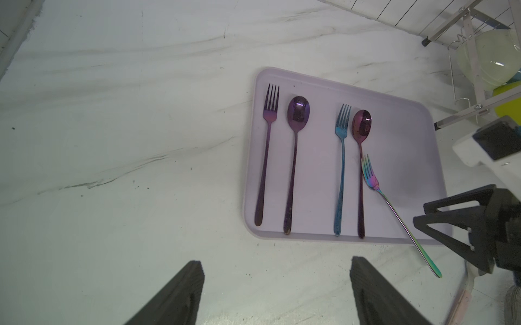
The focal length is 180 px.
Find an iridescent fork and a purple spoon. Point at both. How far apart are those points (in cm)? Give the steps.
Iridescent fork: at (270, 104), depth ≈ 31.0 cm
Purple spoon: at (299, 104), depth ≈ 30.4 cm
Difference across the image ≈ 4.8 cm
Depth difference = 31.0 - 30.4 = 0.6 cm
Distance = √(difference across the image² + depth difference²) = √(4.8² + 0.6²) = 4.8 cm
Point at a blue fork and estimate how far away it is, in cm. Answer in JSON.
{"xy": [342, 120], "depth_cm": 33.8}
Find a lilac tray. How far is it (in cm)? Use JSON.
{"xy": [400, 146], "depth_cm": 35.9}
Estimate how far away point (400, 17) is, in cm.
44.6
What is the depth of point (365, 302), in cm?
7.9
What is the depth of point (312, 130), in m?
0.320
